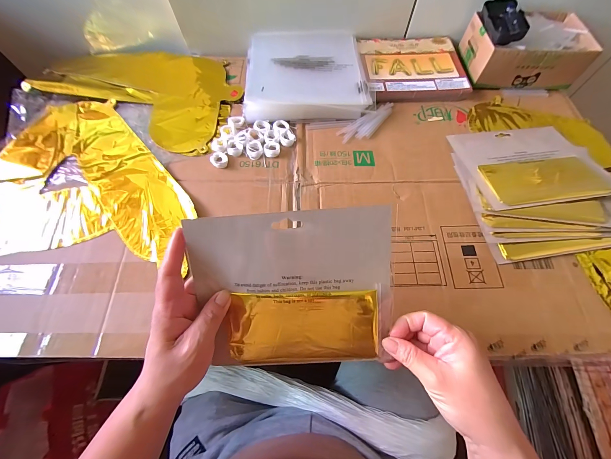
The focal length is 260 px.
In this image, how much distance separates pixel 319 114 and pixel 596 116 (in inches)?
45.45

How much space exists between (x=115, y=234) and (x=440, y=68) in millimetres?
640

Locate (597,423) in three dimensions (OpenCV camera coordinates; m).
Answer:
(0.604, 0.401, 0.542)

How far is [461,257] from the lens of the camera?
362mm

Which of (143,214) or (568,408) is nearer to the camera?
(143,214)

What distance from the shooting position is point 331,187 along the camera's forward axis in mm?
408

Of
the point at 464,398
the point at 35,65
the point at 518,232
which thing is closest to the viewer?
the point at 464,398

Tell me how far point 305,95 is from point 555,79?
1.516 feet

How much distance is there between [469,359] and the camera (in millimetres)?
228

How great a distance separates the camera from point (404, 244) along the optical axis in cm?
37.0

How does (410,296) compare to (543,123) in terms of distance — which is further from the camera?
(543,123)

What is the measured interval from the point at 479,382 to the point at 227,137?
0.463m

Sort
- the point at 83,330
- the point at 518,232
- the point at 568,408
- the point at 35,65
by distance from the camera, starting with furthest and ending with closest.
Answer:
the point at 35,65, the point at 568,408, the point at 518,232, the point at 83,330

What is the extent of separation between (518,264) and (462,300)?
0.099m

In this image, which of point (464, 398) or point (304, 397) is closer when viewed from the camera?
point (464, 398)

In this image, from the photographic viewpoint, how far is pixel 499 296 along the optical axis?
1.114 ft

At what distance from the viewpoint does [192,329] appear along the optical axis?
234 mm

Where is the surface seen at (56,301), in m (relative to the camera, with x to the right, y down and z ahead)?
(-0.328, 0.094, 0.345)

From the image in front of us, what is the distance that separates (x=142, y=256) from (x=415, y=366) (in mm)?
367

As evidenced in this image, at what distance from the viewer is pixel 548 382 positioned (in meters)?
0.515

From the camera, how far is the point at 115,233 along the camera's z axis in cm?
38.4

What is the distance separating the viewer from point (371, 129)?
0.458 metres

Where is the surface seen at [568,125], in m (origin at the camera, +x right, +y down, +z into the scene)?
(0.472, -0.187, 0.470)
